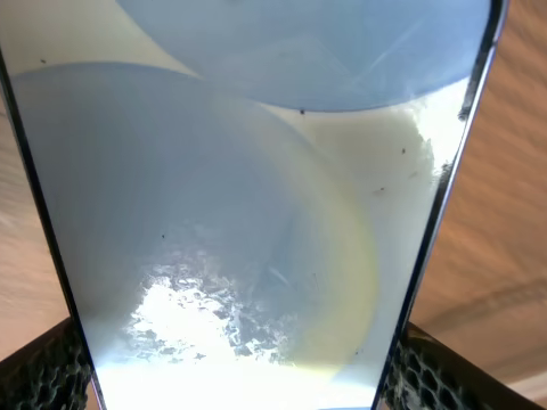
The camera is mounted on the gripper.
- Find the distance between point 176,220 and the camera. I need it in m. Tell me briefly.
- Depth: 0.071 meters.
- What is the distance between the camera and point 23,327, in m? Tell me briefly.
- About 0.171 meters.
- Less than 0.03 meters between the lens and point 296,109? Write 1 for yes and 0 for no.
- 0
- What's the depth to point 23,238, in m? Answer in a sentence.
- Point 23,238 sits about 0.129 meters away.
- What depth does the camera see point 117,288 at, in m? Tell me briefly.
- Roughly 0.077 meters from the viewpoint.
